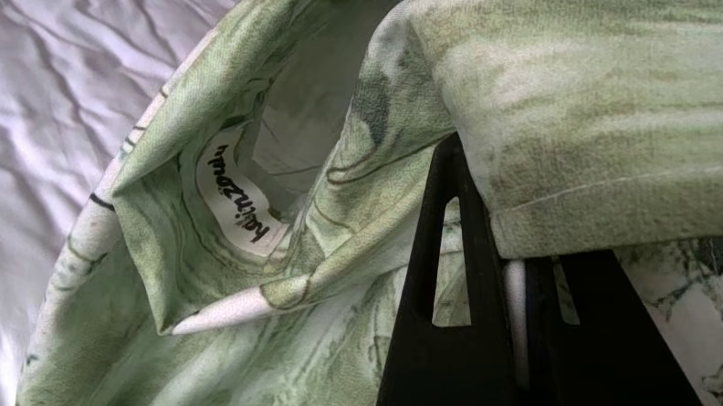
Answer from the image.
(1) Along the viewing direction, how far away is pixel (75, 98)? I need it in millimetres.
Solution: 563mm.
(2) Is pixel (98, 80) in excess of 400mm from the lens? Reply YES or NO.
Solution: YES.
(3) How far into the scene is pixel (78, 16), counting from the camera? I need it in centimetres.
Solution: 64cm.
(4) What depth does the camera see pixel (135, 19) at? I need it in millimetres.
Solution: 679mm.
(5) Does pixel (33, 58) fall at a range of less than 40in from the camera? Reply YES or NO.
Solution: YES.
